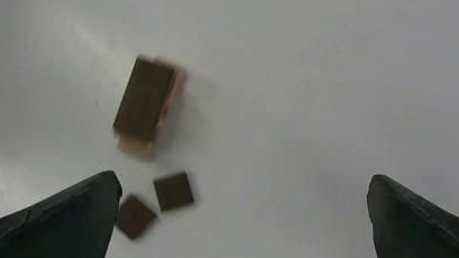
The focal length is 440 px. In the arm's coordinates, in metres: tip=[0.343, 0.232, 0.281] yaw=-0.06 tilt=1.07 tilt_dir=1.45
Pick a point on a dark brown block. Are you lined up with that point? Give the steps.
Dark brown block: pixel (174, 192)
Going straight down, the gripper lands at: (222, 200)
Offset right in the picture ≈ -0.045 m
Offset up in the picture ≈ 0.007 m
Picture right, in the arm's axes = (cos(yaw), sin(yaw)) = (cos(-0.06), sin(-0.06)) = (0.998, -0.060)
Picture up, in the arm's axes = (-sin(yaw), cos(yaw)) = (0.060, 0.998)
Move = offset right · picture right + offset up · picture up = -0.045 · (0.998, -0.060) + 0.007 · (0.060, 0.998) = (-0.044, 0.010) m
Target = tip + move = (0.343, 0.232) + (-0.044, 0.010) = (0.299, 0.242) m
Length of the move = √((-0.044)² + 0.010²) = 0.045 m
Lined up (within 0.02 m)? 0.045 ≥ 0.02, so no
